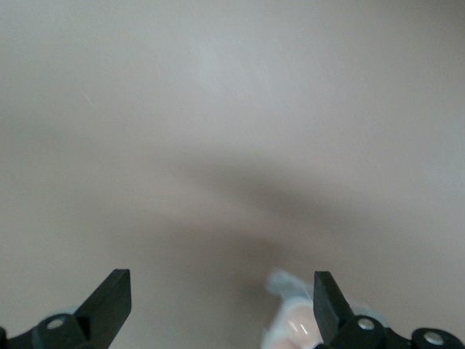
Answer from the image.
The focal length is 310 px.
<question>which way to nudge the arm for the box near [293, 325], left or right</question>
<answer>right</answer>
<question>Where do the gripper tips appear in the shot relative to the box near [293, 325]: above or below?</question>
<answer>above</answer>
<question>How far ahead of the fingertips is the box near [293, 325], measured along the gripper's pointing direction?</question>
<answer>17.1 cm</answer>
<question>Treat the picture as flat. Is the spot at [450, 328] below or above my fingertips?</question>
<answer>below</answer>
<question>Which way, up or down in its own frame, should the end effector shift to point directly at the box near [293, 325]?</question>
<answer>down</answer>
